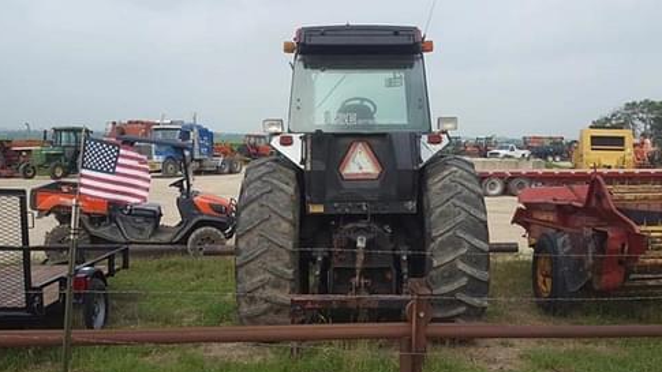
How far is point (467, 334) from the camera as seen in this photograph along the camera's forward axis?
3233 mm

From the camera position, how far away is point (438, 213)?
4952 millimetres

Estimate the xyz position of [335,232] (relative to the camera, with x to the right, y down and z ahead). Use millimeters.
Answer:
(35, 382, 5441)

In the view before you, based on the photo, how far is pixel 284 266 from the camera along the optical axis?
4.86m

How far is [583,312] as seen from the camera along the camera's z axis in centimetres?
619

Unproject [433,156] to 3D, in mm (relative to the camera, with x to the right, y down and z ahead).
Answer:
(830, -244, 5305)

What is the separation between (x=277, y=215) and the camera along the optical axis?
5.01 m

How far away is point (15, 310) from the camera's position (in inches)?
199

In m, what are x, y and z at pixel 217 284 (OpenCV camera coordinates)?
(-1.25, 1.09, 7.35)

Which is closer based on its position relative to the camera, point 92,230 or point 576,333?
point 576,333

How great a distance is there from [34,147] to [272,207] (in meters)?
27.1

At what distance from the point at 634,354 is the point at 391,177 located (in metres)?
2.28

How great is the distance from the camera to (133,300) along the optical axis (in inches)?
267

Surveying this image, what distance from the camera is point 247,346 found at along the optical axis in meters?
5.22

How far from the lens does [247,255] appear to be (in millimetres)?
4881

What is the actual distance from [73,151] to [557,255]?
24.8 m

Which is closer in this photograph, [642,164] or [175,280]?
[175,280]

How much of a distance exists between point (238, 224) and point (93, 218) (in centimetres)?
512

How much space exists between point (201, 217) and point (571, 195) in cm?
508

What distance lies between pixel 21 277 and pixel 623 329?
4.78 m

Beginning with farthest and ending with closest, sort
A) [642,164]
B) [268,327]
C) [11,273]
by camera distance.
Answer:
[642,164], [11,273], [268,327]

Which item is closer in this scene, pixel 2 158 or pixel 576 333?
pixel 576 333

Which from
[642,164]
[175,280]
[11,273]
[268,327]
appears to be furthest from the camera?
[642,164]
